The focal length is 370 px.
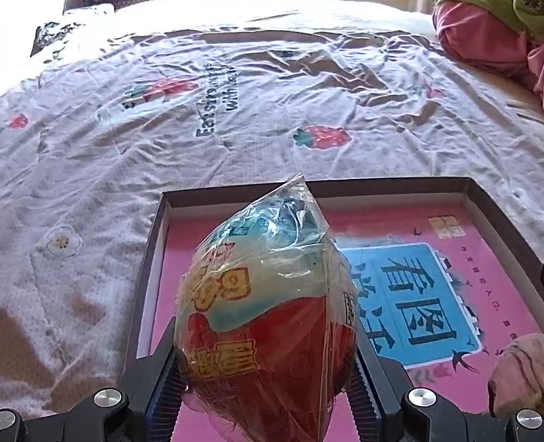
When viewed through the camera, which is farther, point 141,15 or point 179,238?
point 141,15

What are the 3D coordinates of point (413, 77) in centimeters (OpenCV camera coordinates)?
(25.9, -26.4, 61.0)

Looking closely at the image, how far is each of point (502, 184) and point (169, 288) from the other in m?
0.374

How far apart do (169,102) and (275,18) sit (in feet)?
2.293

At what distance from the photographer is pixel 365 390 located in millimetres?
77

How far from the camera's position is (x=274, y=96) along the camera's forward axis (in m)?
0.525

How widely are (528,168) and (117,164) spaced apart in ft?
1.707

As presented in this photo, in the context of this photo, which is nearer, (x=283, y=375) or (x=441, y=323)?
(x=283, y=375)

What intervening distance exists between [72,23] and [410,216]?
1190 millimetres

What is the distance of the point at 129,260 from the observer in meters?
0.288

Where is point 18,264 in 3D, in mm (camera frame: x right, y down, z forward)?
(-213, 35, 258)

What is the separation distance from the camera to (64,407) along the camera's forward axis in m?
0.192

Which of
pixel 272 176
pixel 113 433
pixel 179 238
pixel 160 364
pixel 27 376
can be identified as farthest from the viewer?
pixel 272 176

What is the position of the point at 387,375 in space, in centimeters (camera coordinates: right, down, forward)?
(2.8, 3.7, 8.0)

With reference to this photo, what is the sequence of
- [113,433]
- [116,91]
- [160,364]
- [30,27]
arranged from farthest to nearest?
[30,27], [116,91], [160,364], [113,433]

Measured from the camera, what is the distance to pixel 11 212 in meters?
0.310

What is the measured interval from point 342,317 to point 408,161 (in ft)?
1.228

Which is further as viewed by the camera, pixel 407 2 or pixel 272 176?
pixel 407 2

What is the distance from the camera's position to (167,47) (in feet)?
2.351

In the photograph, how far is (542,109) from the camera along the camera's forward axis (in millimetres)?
616

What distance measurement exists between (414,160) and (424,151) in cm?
2.8

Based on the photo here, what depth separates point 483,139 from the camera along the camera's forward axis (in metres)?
0.468

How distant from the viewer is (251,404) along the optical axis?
75 mm
